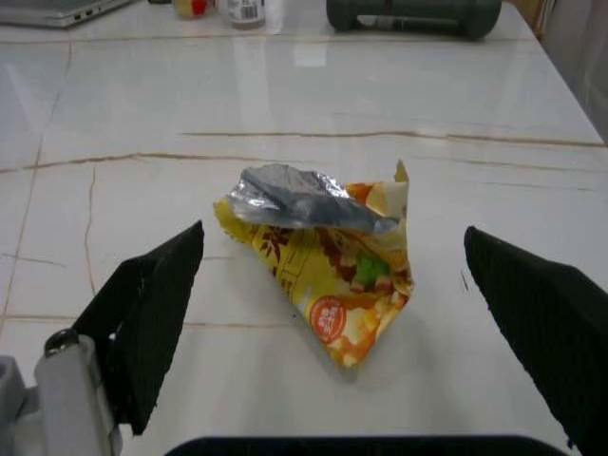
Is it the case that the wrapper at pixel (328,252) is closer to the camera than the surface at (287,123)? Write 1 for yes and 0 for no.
1

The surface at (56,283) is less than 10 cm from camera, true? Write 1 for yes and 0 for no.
0

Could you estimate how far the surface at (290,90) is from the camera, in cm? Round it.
Estimated at 32 cm.

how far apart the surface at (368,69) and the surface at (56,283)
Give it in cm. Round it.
About 31 cm apart.

